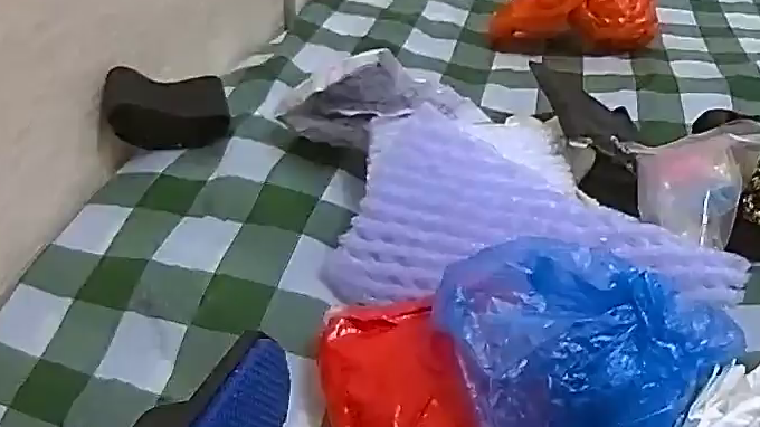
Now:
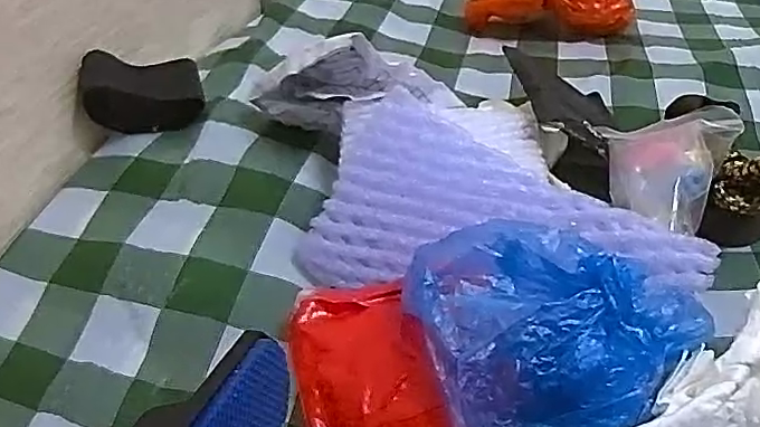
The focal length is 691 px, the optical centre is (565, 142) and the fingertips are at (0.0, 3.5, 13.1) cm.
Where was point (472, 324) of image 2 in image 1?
[503, 341]
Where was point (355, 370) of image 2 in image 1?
[385, 388]
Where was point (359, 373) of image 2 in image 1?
[388, 391]
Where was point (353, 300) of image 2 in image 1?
[383, 317]
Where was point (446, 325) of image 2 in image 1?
[477, 343]
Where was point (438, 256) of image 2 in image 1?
[469, 273]
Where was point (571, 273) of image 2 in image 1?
[603, 289]
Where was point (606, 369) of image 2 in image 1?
[638, 385]
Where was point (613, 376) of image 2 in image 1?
[645, 392]
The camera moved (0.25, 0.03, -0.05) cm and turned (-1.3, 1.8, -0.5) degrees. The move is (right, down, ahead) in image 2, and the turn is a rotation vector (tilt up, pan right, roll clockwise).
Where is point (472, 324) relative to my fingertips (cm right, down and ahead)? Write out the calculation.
Match in image 1: (503, 341)
Lens distortion: small
With the camera's turn undone = (503, 341) rotated by (1.3, -1.8, 0.5) degrees = (480, 324)
Shift in x = 480 - 472 = 8 px, too small to triangulate
Depth ≈ 19.1 cm
Right of the camera ≈ -2.6 cm
Down from the camera ≈ 5.2 cm
Offset = (right, down, depth) - fingertips = (-2.6, 5.2, 19.1) - (0.0, 3.5, 13.1) = (-2.6, 1.7, 6.0) cm
If I closed now, would that point be between the fingertips? no
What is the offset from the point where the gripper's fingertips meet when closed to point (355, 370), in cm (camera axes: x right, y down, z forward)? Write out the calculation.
Match in image 1: (385, 388)
Lens distortion: too large to triangulate
Depth ≈ 19.4 cm
Right of the camera ≈ -6.3 cm
Down from the camera ≈ 6.9 cm
Offset = (right, down, depth) - fingertips = (-6.3, 6.9, 19.4) - (0.0, 3.5, 13.1) = (-6.3, 3.4, 6.3) cm
If I closed now, would that point be between the fingertips? no
